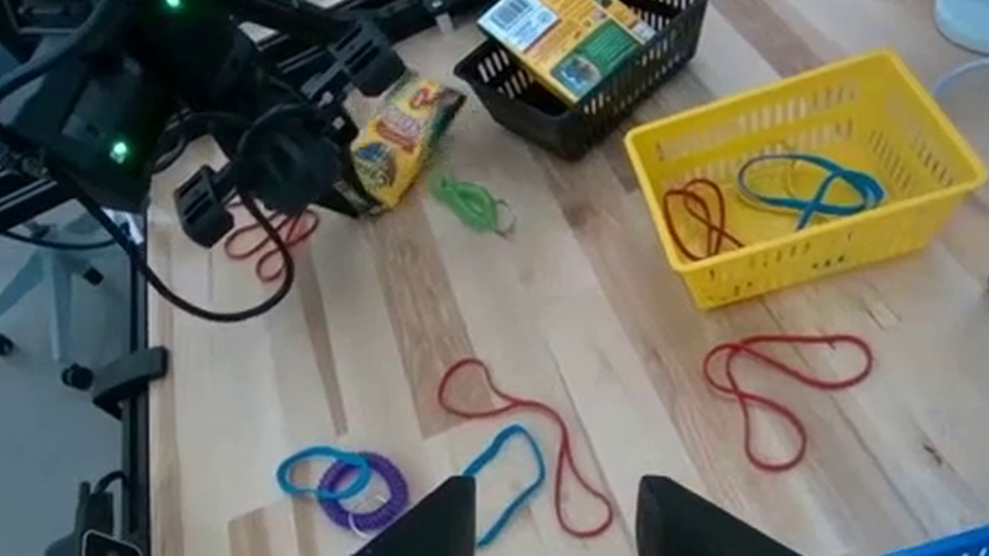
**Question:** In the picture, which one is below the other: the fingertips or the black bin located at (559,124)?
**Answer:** The fingertips

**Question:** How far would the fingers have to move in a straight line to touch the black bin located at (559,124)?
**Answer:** Approx. 39.2 cm

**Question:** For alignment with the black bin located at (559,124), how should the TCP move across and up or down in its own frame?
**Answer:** 3.3 cm to the right / 5.4 cm up

